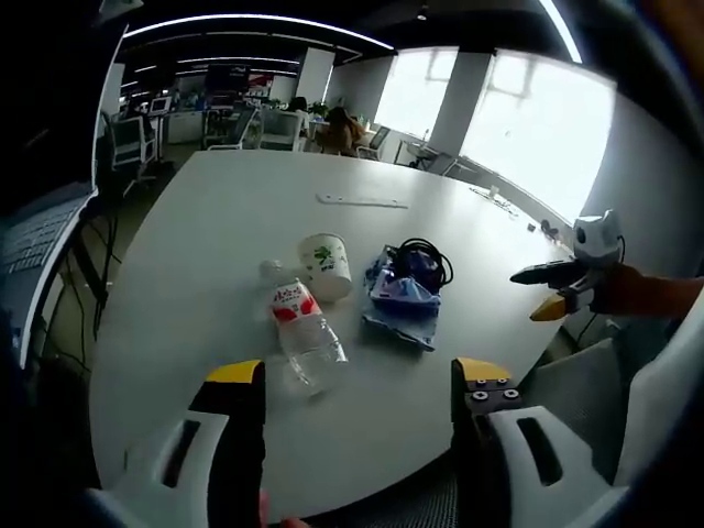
<question>Suppose the white paper cup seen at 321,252 and the bottle seen at 309,341 were shifted, keeping their distances from the camera, so it looked straight through both. Which would be in front, the bottle seen at 309,341 or the white paper cup?</question>
<answer>the bottle</answer>
<question>Suppose a depth sensor's output is colored so far things are bright and near things are dark. Which of the white paper cup or the bottle seen at 309,341 shows up brighter?</question>
<answer>the white paper cup</answer>
